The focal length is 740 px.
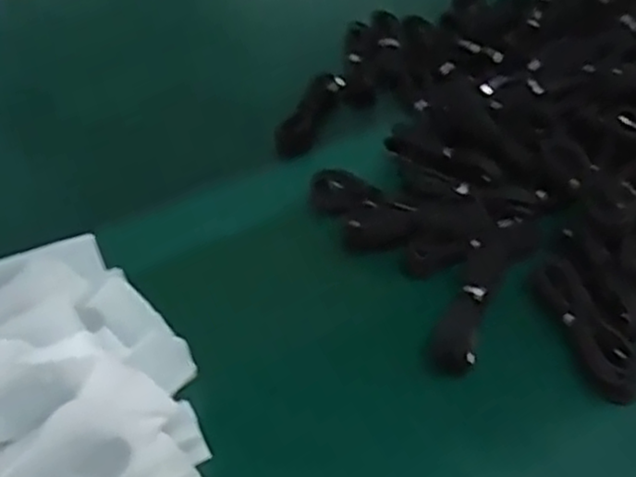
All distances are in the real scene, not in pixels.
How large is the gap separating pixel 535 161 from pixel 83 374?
1.302ft

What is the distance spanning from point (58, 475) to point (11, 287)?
0.160 metres

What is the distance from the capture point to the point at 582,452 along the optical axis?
18.65 inches

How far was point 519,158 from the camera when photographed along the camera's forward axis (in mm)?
636

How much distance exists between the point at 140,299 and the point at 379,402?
190 millimetres

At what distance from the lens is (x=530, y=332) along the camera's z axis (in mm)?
530

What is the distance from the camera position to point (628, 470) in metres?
0.467

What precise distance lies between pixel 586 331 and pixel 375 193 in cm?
20.4

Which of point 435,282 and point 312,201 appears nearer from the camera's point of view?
point 435,282

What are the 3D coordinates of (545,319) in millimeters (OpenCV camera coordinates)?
(164, 58, 537)

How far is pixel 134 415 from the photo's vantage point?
0.443 metres

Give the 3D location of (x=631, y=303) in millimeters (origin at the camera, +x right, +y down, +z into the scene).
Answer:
(223, 46, 532)

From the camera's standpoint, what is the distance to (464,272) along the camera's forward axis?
554 millimetres

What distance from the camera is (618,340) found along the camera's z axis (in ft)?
1.690

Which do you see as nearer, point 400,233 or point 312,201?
point 400,233

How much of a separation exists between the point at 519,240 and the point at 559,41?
0.269 m

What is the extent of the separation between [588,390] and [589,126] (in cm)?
23.9

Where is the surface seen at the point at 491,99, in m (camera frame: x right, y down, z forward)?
(0.160, -0.128, 0.690)

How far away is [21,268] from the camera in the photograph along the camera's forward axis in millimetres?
527

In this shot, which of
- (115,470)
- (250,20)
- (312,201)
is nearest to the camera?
(115,470)

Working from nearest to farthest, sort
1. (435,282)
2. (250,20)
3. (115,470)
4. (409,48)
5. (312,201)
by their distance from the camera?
1. (115,470)
2. (435,282)
3. (312,201)
4. (409,48)
5. (250,20)

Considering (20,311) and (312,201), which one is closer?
(20,311)

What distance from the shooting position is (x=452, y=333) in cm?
52.8
